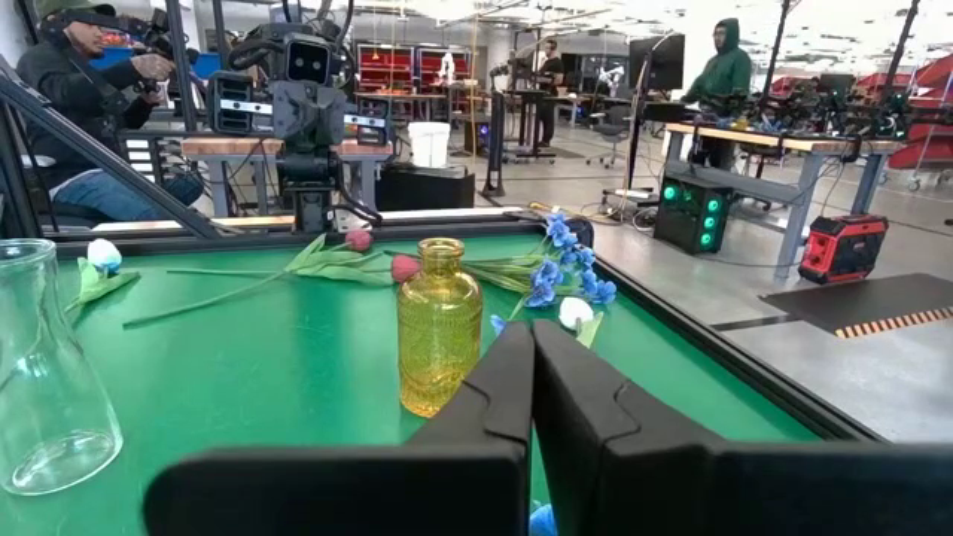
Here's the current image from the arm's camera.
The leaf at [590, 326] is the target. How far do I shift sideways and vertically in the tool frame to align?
Right: 0.105 m, then down: 0.172 m
